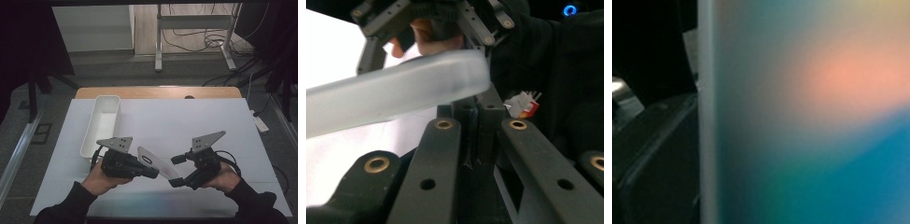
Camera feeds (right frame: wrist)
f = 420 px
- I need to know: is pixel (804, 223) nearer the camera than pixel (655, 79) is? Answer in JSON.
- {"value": true}
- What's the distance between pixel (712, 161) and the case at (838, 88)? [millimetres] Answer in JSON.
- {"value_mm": 29}
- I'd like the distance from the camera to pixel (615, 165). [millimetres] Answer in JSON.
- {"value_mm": 69}
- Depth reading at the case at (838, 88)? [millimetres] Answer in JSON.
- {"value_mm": 84}
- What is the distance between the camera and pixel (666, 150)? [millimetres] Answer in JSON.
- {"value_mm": 78}
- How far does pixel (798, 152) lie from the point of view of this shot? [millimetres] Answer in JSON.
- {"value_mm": 85}
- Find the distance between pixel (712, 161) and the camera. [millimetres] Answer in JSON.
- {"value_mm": 86}
